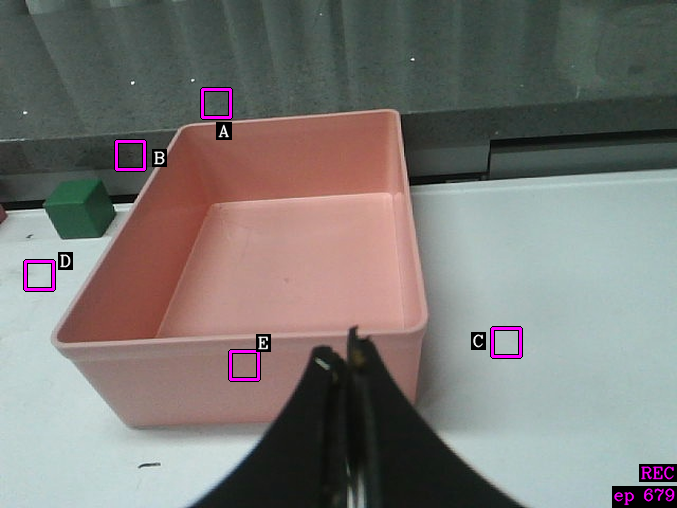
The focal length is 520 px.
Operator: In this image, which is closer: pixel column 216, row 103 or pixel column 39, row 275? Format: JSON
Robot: {"result": "pixel column 39, row 275"}
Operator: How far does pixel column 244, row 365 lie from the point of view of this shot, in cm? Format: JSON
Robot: {"result_cm": 33.8}
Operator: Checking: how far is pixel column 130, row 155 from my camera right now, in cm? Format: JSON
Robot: {"result_cm": 61.0}
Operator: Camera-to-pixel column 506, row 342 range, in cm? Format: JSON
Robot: {"result_cm": 42.6}
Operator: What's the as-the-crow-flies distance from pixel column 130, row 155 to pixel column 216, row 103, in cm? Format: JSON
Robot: {"result_cm": 11.9}
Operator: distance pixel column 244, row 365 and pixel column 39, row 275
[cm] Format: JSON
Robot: {"result_cm": 33.8}
